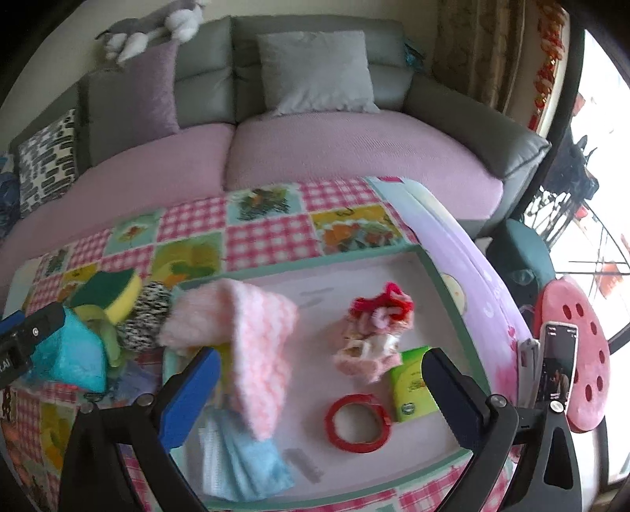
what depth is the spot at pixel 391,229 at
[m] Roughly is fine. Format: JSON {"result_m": 0.34}
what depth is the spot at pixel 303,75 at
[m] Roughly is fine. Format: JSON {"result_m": 0.64}
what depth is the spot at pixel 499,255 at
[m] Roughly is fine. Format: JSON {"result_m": 0.72}
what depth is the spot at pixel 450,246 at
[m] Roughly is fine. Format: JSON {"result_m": 0.32}
